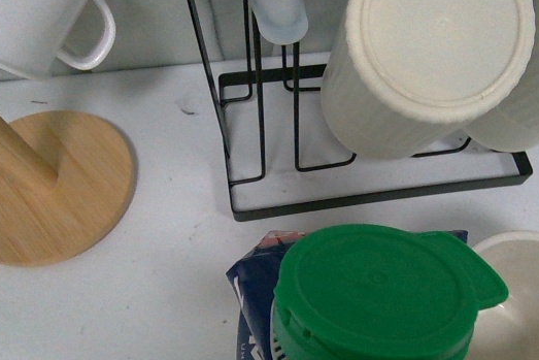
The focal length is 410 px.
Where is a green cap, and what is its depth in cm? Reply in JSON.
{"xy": [378, 304], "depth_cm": 6.3}
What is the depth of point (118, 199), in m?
0.285
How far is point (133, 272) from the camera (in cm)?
27.6
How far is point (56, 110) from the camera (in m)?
0.312
